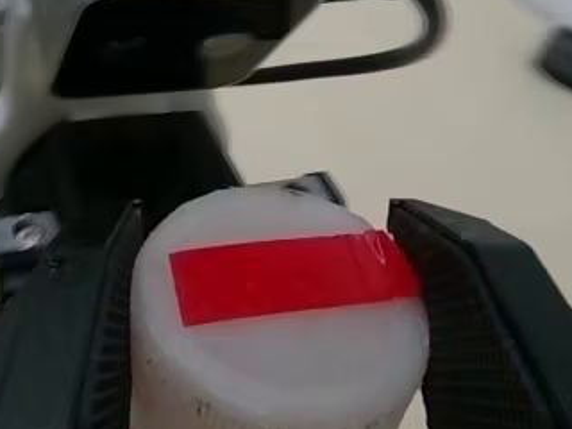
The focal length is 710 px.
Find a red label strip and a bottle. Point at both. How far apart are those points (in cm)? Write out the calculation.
Red label strip: pixel (272, 277), depth ≈ 8.9 cm
Bottle: pixel (281, 340), depth ≈ 8.3 cm
Difference across the image ≈ 0.6 cm
Depth difference = 8.9 - 8.3 = 0.6 cm
Distance = √(difference across the image² + depth difference²) = √(0.6² + 0.6²) = 0.8 cm
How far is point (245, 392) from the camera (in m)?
0.08
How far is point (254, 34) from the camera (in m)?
0.13
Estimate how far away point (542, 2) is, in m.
0.75
